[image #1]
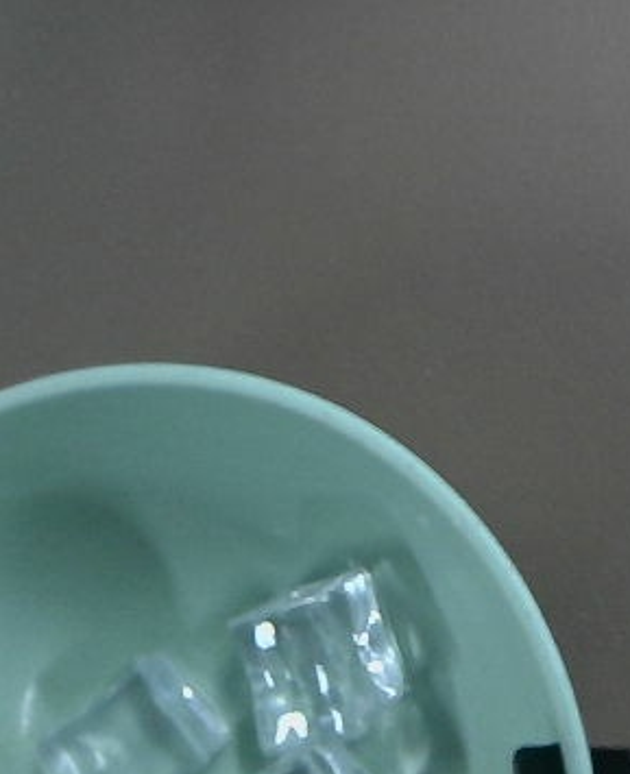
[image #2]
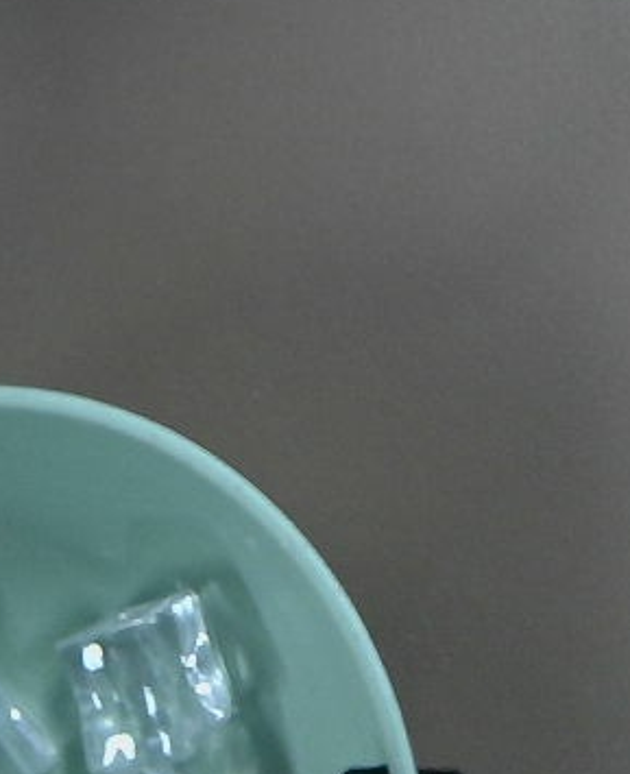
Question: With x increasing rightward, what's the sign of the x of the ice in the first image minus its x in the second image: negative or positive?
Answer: positive

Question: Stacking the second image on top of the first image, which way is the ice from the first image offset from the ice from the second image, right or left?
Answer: right

